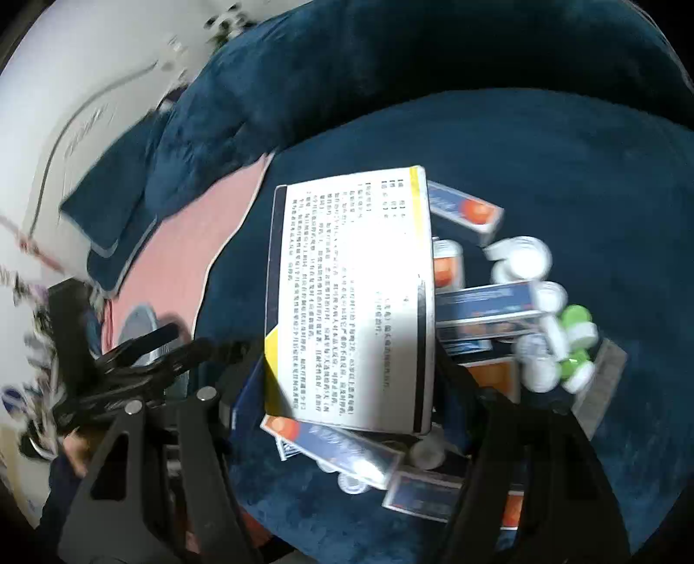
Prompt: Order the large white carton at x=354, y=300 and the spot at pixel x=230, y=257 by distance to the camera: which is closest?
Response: the large white carton at x=354, y=300

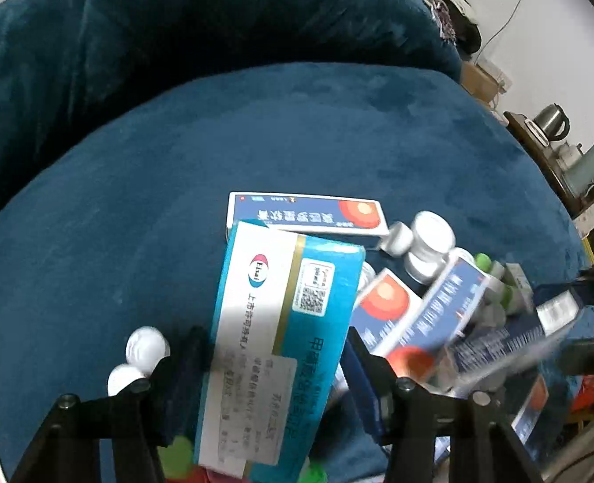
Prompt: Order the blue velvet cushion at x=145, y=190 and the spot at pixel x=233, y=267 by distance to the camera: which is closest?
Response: the spot at pixel x=233, y=267

